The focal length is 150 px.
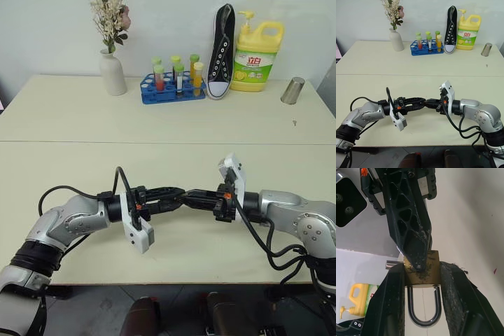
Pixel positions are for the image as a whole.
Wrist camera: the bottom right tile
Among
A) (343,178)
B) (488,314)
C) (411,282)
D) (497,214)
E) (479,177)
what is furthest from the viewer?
(479,177)

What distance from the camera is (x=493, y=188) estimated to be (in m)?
0.194

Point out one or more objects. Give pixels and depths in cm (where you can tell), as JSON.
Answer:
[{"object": "brass padlock", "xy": [421, 273], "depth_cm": 9.0}, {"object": "silver shackle", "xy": [424, 311]}]

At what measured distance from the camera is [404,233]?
0.096 metres

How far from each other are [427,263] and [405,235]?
23 millimetres

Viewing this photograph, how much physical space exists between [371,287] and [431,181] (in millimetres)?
705

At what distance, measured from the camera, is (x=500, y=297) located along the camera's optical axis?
157 millimetres

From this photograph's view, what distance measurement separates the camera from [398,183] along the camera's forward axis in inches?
4.09

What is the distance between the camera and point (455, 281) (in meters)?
0.072

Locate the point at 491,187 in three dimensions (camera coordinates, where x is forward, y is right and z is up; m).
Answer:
(0.198, 0.093, 0.084)

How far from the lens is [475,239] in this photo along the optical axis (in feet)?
0.703

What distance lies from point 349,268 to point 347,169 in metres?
0.865

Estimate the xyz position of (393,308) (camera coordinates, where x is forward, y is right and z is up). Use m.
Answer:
(0.060, -0.011, -0.023)

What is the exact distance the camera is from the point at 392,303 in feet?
0.202

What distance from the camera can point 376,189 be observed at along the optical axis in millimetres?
117

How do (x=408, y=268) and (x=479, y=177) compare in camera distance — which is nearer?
(x=408, y=268)

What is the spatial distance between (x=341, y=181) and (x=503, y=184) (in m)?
0.174
